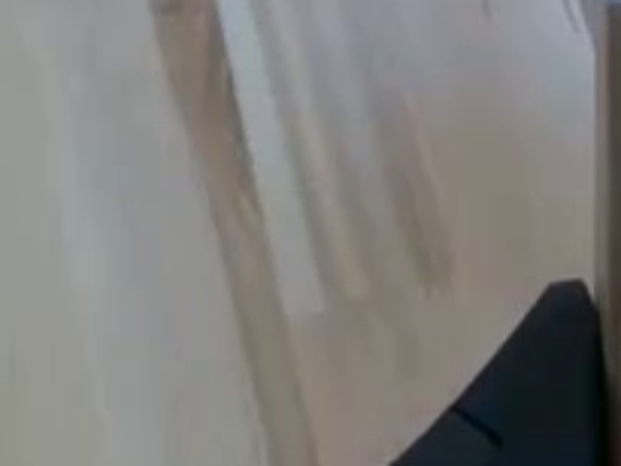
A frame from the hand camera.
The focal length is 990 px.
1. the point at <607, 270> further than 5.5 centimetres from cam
yes
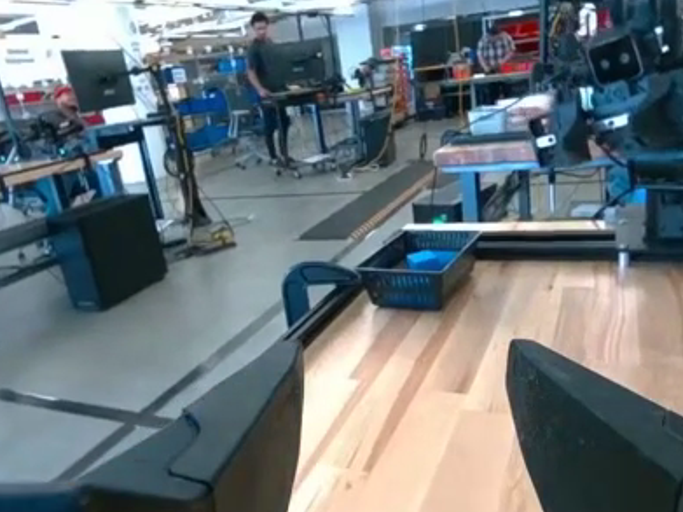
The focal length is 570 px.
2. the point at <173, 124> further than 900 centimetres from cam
no
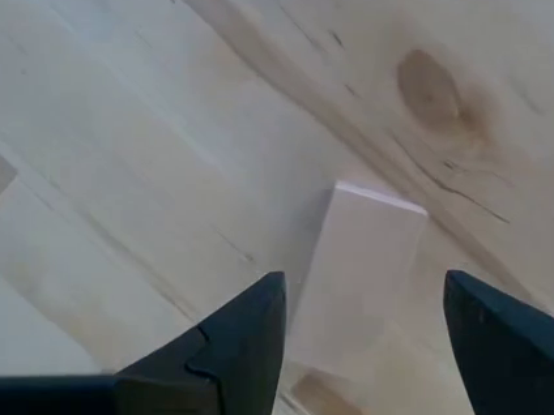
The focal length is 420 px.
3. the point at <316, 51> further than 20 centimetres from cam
no
